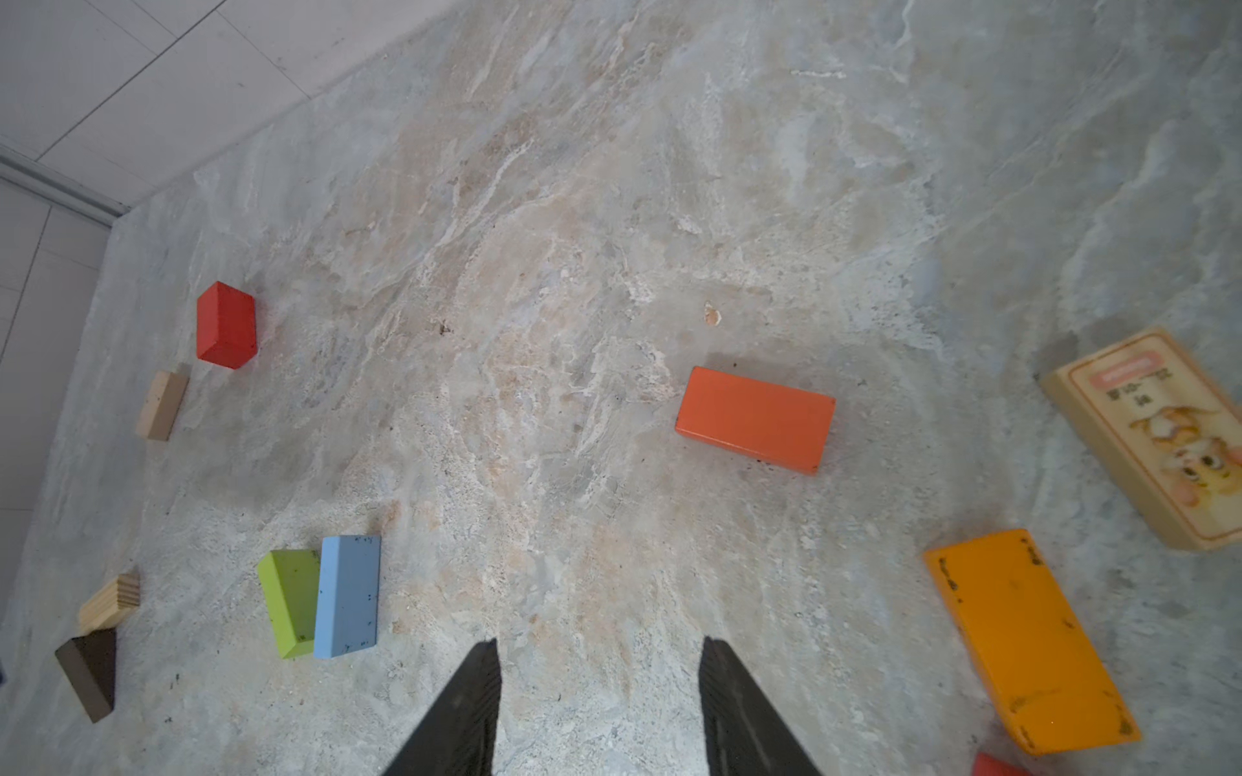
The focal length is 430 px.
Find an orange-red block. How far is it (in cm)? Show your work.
Location: (755, 418)
Edges: (683, 397), (826, 438)
Size in the image = √((826 - 683)² + (438 - 397)²) = 149 px
Physical size ≈ 6.0 cm
Distance from the camera = focal length × physical size / size in the image = 430 × 6.0 / 149 = 17.3 cm
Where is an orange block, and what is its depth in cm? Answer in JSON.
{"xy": [1029, 642], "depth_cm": 13.6}
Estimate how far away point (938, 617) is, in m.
0.158
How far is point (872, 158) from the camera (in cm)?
20.1
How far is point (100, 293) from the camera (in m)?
0.554
